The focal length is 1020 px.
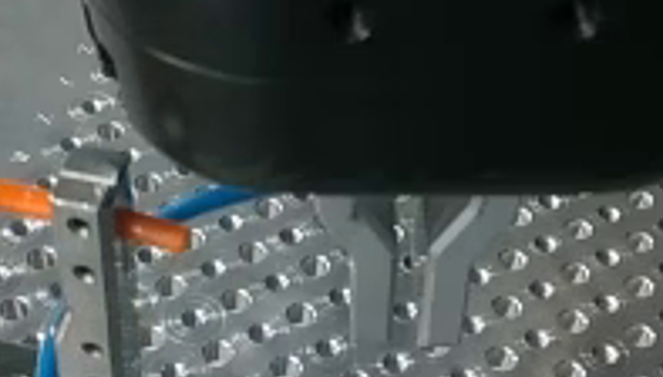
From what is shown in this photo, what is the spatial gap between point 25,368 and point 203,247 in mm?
184

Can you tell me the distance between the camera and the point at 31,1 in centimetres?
39.7

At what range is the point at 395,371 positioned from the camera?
0.290 m

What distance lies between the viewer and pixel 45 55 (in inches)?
14.77

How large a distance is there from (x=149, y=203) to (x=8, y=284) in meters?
0.052

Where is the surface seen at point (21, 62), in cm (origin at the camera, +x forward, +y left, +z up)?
(37.1, 11.1, 4.5)

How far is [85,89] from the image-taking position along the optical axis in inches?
14.33

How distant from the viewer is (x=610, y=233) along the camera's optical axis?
1.104 feet

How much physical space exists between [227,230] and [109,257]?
0.222 m

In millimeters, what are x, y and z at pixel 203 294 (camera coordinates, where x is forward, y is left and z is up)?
(303, 38, -32)

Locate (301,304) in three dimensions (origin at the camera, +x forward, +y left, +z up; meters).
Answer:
(0.304, 0.009, -0.035)

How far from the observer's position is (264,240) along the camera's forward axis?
0.321 meters

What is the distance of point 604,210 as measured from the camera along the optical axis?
345 mm

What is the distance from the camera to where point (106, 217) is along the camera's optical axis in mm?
97

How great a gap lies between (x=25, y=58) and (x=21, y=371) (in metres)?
0.261

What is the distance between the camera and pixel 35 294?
0.978 feet
